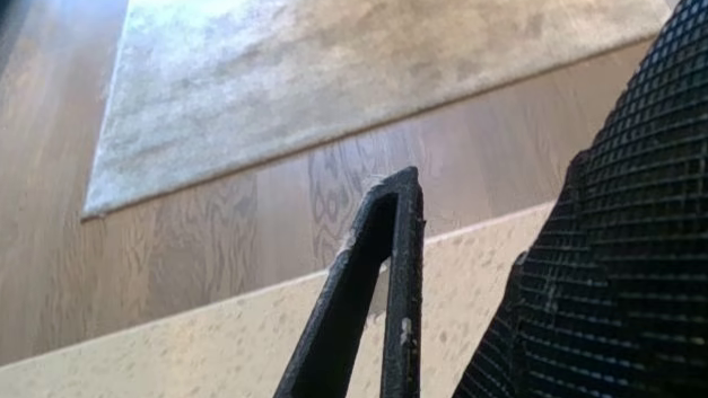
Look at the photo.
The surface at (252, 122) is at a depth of 1978 millimeters.
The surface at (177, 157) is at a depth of 1991 millimeters.
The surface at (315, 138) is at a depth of 1842 millimeters.
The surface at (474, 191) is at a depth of 1543 millimeters.
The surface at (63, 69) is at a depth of 2525 millimeters.
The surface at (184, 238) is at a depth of 1775 millimeters.
